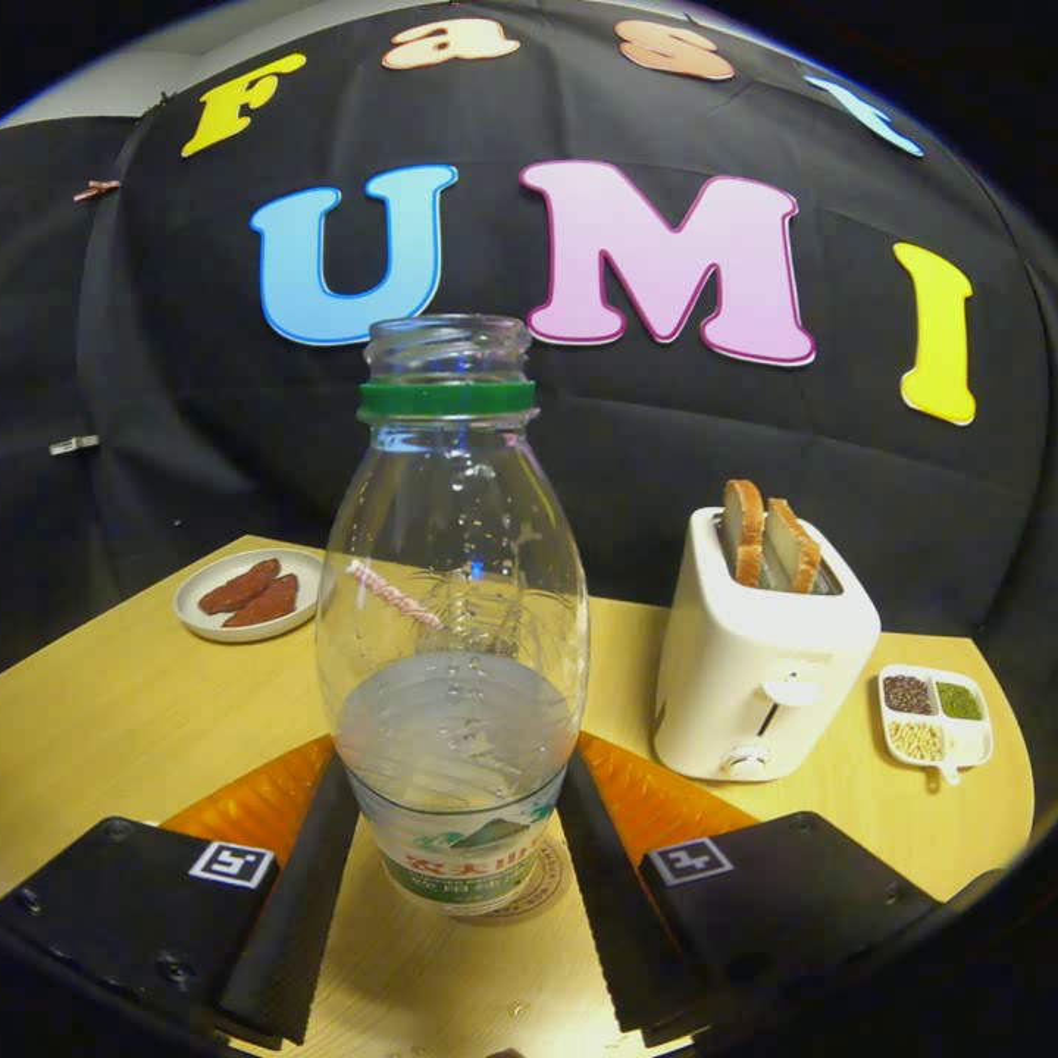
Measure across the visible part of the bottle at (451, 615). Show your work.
True size ≈ 5.5 cm
Edge pixels: (316, 615), (587, 615)
Apparent size = 587 - 316 = 271 px
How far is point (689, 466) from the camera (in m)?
0.51
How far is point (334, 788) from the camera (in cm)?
10.6
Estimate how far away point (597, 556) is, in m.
0.59
